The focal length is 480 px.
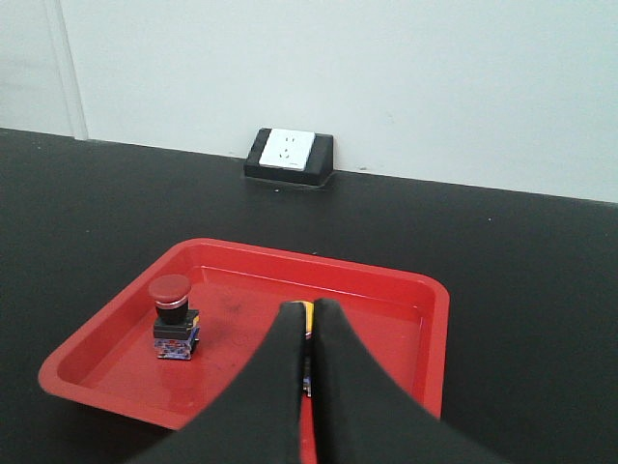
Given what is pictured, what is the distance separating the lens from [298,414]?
76 millimetres

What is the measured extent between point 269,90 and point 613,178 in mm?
607

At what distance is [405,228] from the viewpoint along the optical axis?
709 millimetres

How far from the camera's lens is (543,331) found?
1.660 ft

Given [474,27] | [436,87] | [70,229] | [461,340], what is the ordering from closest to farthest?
[461,340], [70,229], [474,27], [436,87]

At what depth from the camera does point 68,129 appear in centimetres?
109.1

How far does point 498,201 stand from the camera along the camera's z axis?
79.6 centimetres

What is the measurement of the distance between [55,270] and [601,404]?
2.007 feet

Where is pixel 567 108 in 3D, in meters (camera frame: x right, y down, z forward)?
(0.411, -0.170, 0.757)

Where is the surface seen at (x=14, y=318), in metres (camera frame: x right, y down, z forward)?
(-0.316, 0.111, 0.519)

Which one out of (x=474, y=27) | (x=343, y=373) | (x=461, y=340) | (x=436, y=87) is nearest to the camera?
(x=343, y=373)

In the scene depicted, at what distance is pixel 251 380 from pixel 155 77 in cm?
97.9

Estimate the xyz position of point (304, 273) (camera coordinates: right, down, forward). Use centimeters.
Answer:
(-0.3, 6.8, 56.6)

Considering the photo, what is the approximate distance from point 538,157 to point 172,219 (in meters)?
0.607

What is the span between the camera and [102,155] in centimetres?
98.6

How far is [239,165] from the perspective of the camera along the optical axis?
0.940m

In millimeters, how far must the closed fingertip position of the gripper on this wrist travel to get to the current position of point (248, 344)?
377

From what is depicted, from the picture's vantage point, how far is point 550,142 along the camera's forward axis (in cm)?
78.6

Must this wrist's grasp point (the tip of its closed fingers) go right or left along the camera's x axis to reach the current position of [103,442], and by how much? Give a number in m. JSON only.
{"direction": "left", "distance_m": 0.162}

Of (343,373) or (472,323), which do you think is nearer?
(343,373)

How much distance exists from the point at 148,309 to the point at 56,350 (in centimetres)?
10.9

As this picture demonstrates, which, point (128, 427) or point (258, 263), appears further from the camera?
point (258, 263)

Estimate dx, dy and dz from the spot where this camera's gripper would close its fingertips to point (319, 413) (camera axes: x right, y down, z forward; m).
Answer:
(0.002, 0.011, -0.020)

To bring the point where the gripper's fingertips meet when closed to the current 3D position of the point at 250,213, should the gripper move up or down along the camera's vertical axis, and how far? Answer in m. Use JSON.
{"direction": "up", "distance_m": 0.035}

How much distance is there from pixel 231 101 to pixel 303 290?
1.661ft

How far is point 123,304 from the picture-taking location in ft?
1.608

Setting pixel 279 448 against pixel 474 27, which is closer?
pixel 279 448
